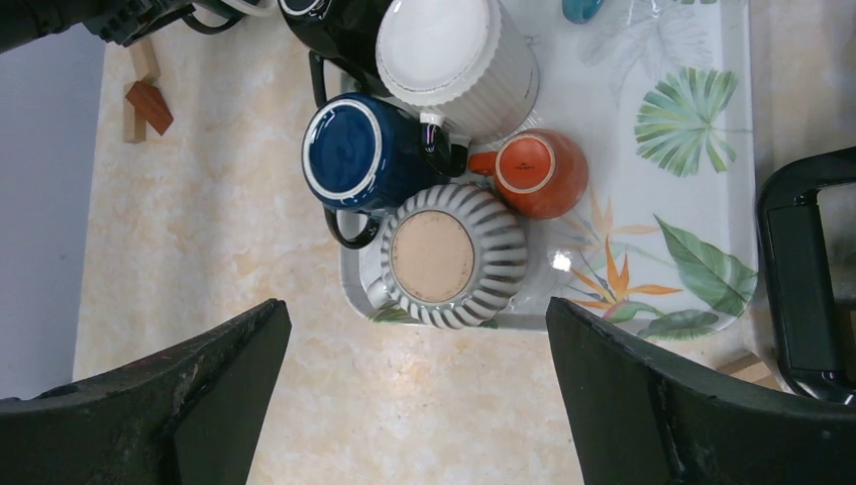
Query: If the end effector travels 20 cm straight along where it's pointed, does it stop short of the mug at (536, 169)? (Y/N)
Result: N
Query: Work out how far left or right the tray at (646, 93) is from the claw. [cm] Tell me briefly.
Result: Probably 15.4 cm to the right.
Query: Does the mug at (536, 169) sit on the left-hand side of the gripper in this picture? (Y/N)
Result: N
Query: By how much should the gripper move forward to bring its tips level with the tray at (646, 93) in cm? Tell me briefly.
Result: It's 19.0 cm.
